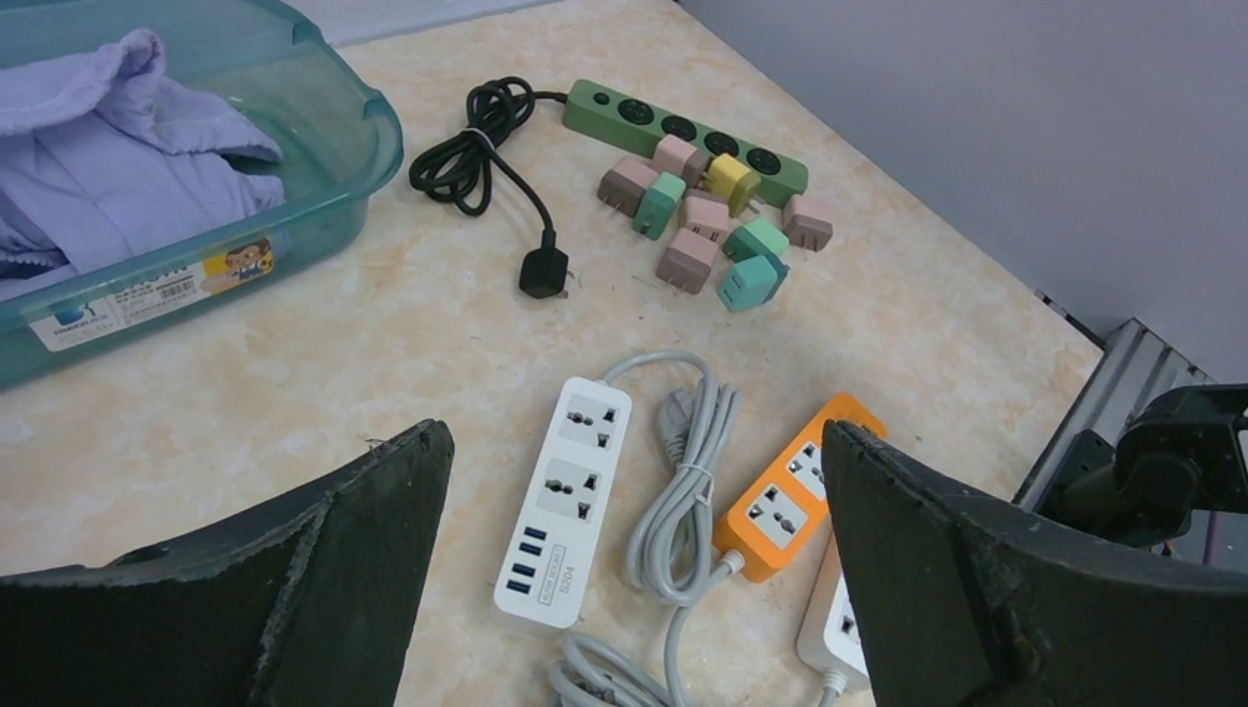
If the yellow plug located at x=735, y=180 stays put, does the socket located at x=548, y=560 need a nudge closer to the camera or farther from the camera to meet it?
[A] closer
[B] farther
=> B
Robot gripper fingers open to 3 centimeters: is the socket located at x=548, y=560 too wide to fit between them?
[A] Yes
[B] No
=> A
With respect to the picture, does the yellow plug located at x=735, y=180 head down or up to reach the socket located at x=548, y=560?
[A] up
[B] down
=> B
